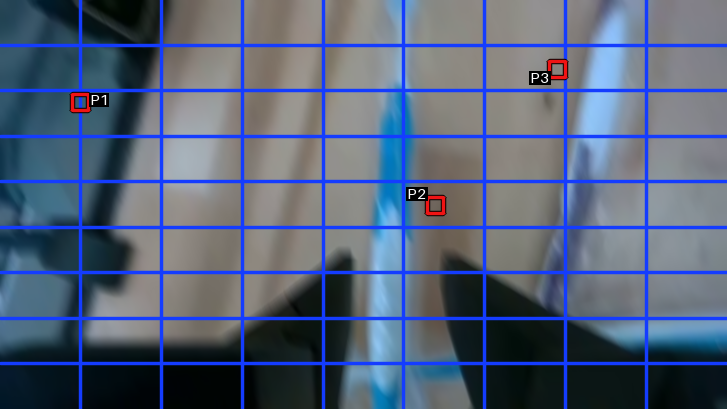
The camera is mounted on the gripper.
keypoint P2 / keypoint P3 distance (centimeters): 6.9
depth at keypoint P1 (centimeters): 22.2
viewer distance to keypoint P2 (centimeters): 14.8
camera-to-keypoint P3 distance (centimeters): 13.9
